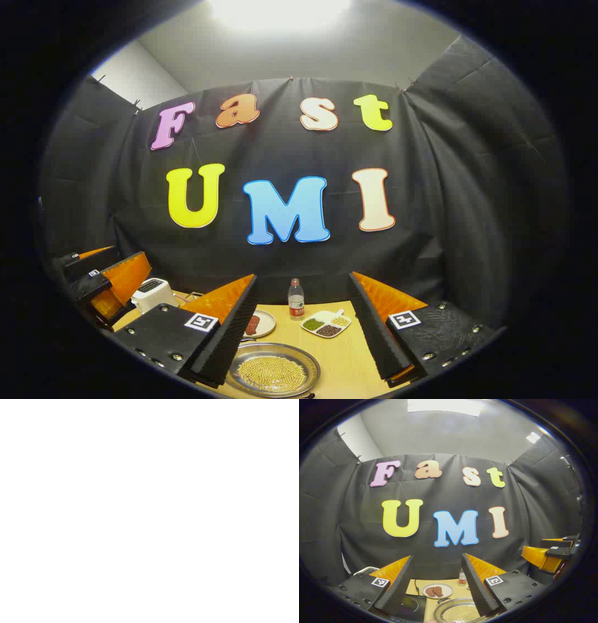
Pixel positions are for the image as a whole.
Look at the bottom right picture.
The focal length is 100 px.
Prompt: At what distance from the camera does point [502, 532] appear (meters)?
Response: 0.79 m

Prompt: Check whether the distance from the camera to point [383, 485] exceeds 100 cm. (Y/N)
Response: N

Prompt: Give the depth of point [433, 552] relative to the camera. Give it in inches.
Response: 27 in

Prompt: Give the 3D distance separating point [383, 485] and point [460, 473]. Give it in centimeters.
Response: 70 cm

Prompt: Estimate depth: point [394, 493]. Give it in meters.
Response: 0.73 m

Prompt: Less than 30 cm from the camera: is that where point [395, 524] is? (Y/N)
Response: N

